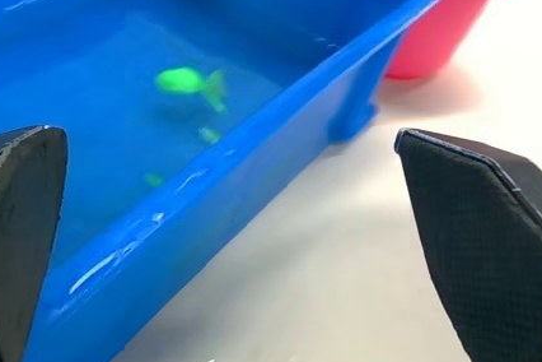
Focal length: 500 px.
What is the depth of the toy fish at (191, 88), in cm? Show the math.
Real size ~ 3.9 cm
Edges: (156, 85), (226, 91)
Size in pixels = sqrt((226 - 156)**2 + (91 - 85)**2) = 70 px
Distance from the camera = focal length * real size / size in pixels = 500 * 3.9 / 70 = 27.9 cm
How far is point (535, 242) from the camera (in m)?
0.062
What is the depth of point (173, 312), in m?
0.200
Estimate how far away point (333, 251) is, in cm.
23.1
